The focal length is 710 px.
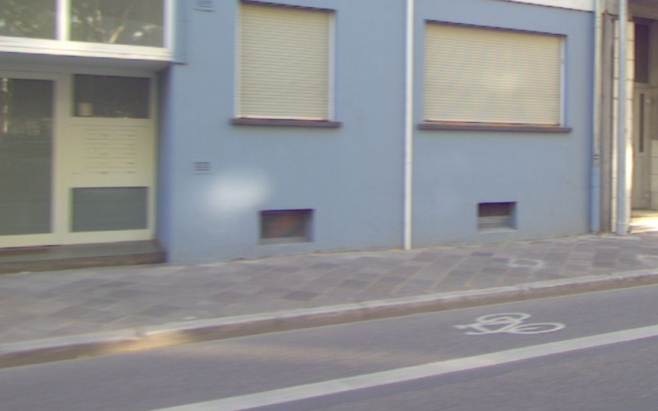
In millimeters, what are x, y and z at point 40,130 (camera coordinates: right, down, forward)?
(-3352, -879, 8975)

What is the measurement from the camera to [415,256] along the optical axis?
8.86 meters

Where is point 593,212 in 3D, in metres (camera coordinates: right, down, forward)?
(4.08, 0.13, 10.61)

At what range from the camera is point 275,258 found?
8.63 meters

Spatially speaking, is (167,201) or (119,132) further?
(119,132)

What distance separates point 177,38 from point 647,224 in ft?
25.6

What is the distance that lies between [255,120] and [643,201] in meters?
7.56

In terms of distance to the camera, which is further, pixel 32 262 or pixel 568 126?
pixel 568 126

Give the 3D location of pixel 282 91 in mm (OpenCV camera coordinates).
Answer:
(-554, -1345, 8794)

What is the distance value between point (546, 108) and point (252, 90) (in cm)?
449

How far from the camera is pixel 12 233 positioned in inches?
352

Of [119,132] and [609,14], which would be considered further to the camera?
[609,14]

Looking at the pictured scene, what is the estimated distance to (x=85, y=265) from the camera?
8339mm

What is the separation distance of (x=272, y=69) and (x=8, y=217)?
3.43 meters

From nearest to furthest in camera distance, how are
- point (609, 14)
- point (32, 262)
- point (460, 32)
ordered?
point (32, 262), point (460, 32), point (609, 14)

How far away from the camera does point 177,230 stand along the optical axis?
844 centimetres

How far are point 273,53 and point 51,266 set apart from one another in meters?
3.33

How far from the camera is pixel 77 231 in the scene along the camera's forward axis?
9.22m

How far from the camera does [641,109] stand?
1216cm

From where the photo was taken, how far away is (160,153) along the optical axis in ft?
29.1

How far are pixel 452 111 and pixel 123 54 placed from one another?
4267 mm

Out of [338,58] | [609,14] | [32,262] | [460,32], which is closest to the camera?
[32,262]

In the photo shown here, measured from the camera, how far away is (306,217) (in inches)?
356
